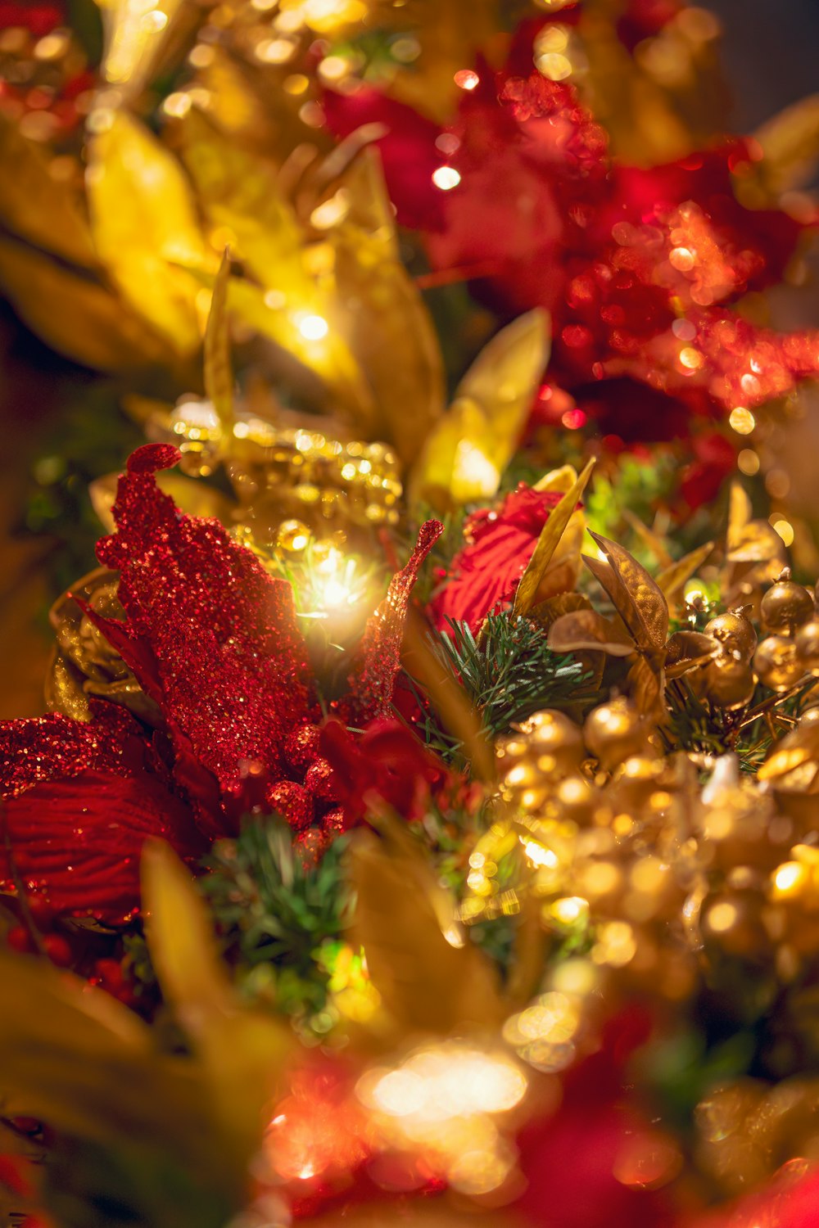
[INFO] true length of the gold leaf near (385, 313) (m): 0.098
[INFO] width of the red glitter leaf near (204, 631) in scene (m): 0.040
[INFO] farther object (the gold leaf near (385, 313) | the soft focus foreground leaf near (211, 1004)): gold leaf
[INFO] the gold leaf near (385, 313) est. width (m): 0.026
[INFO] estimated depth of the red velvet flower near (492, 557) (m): 0.320
